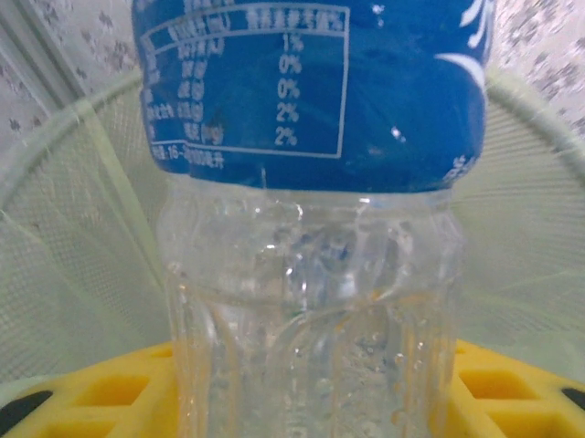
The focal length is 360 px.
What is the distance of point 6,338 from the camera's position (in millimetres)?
138

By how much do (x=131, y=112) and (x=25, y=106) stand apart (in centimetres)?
27.5

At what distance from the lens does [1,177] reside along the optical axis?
0.490 ft

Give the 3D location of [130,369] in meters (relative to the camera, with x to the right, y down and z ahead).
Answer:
(-0.033, 0.030, 0.071)

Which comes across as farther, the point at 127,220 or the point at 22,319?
the point at 127,220

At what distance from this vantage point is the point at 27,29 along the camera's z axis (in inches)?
13.70

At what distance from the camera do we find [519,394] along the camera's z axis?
0.067 meters

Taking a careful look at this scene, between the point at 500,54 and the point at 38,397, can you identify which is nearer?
the point at 38,397

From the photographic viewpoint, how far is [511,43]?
13.47 inches

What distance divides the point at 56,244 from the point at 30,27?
12.02 inches

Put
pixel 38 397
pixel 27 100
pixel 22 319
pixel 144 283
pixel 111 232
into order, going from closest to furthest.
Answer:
pixel 38 397
pixel 22 319
pixel 111 232
pixel 144 283
pixel 27 100

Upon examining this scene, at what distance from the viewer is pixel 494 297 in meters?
0.202

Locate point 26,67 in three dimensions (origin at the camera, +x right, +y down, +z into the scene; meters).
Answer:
(-0.277, -0.156, 0.363)

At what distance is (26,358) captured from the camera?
0.139 m

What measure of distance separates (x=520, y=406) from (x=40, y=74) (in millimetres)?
482

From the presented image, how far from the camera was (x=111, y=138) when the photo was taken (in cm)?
19.3

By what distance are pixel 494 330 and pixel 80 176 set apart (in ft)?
0.786
